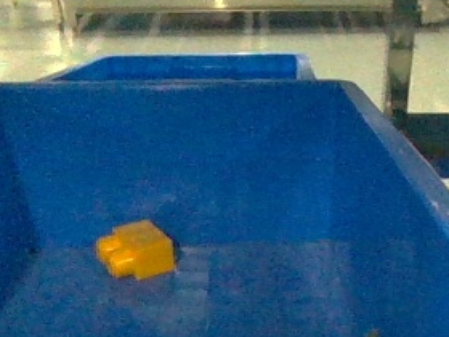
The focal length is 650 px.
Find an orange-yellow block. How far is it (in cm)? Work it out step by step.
Pixel: (137, 251)
Endpoints: (101, 260), (171, 242)
Span in pixels = sqrt((171 - 101)**2 + (260 - 242)**2) = 72 px
True span ~ 6.6 cm
Depth = focal length * true span / span in pixels = 650 * 6.6 / 72 = 59.6 cm
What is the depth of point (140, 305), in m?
0.557
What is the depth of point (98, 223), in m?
0.641
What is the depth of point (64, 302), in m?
0.561
